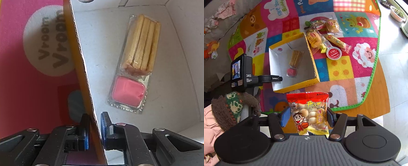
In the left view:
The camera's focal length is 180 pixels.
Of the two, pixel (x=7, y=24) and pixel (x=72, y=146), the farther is pixel (x=7, y=24).
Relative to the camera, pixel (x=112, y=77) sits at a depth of 20.0 centimeters.
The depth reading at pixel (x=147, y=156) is 6.8 centimeters.
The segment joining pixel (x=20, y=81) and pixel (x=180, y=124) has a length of 19.4 centimeters.
